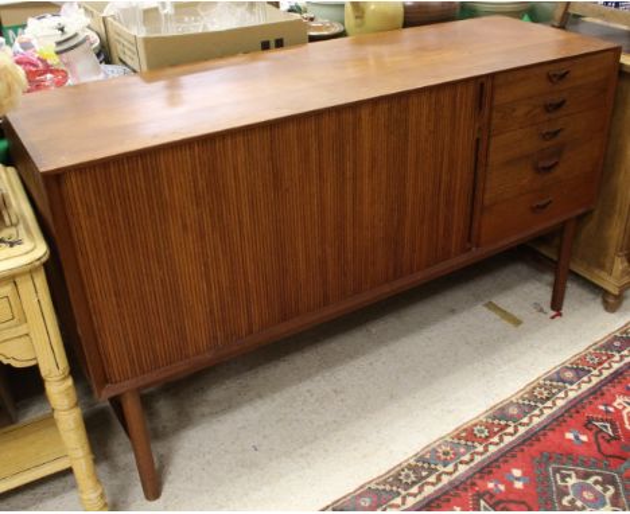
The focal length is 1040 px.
* **the bank of drawers at pixel (544, 144) depth (m):** 2.96
* **more distant of the drawer at pixel (552, 77) / the surface at (128, 195):** drawer at pixel (552, 77)
* **dist the wooden sideboard top at pixel (272, 86) to the drawer at pixel (552, 77) (m):** 0.79
* **the wooden sideboard top at pixel (272, 86) distance from viewpoint (m):** 2.66
* **the tapered wooden leg at pixel (140, 443) range from camera (m):** 2.63
* **depth to the surface at (605, 73) (m):** 2.99
* **estimated depth of the surface at (397, 412) (m):** 2.98
